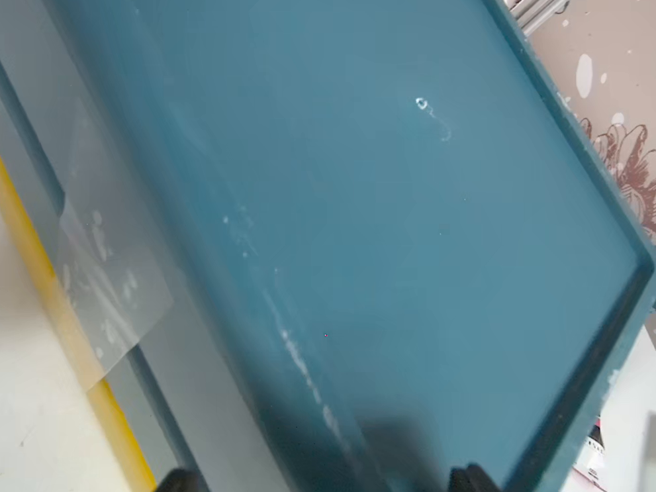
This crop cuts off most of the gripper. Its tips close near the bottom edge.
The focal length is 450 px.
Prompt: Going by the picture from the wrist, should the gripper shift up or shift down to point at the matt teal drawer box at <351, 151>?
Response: Up

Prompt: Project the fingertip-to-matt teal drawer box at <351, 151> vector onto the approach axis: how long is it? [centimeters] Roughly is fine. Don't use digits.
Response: Six centimetres

